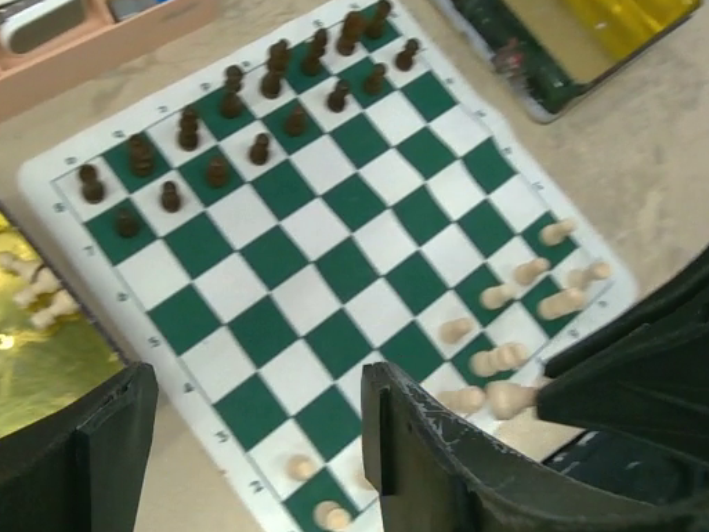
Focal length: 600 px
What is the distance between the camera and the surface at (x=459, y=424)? Roughly 0.108 meters from the viewpoint.
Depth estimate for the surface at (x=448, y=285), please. About 0.436 meters.
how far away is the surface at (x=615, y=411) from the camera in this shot Roughly 0.229 meters.
